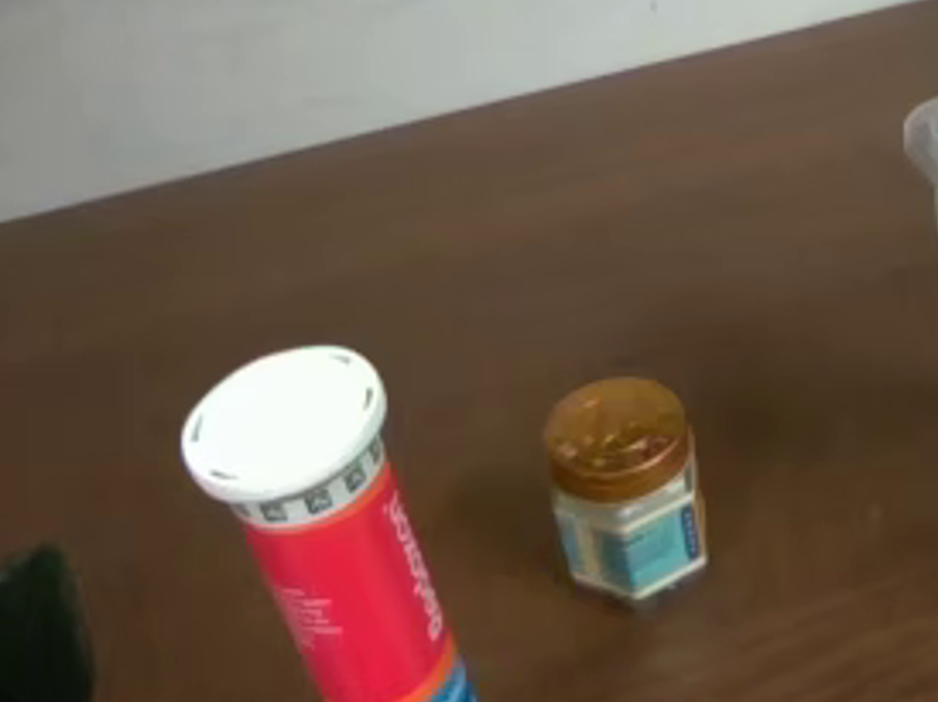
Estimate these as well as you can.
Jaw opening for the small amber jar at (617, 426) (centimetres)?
3.7
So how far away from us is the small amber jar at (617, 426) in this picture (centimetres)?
29.3
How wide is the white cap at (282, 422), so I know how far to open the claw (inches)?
1.3
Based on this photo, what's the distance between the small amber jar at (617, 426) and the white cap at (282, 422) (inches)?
5.1
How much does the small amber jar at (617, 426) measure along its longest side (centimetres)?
6.0
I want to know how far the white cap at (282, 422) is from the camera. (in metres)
0.177
